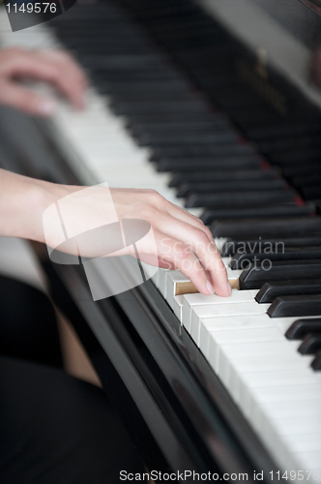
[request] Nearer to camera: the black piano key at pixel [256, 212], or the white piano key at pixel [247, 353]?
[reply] The white piano key is nearer.
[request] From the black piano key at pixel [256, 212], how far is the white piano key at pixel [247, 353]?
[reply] Somewhere around 17.2 cm.
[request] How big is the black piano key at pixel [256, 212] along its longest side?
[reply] Maybe 8.7 cm.
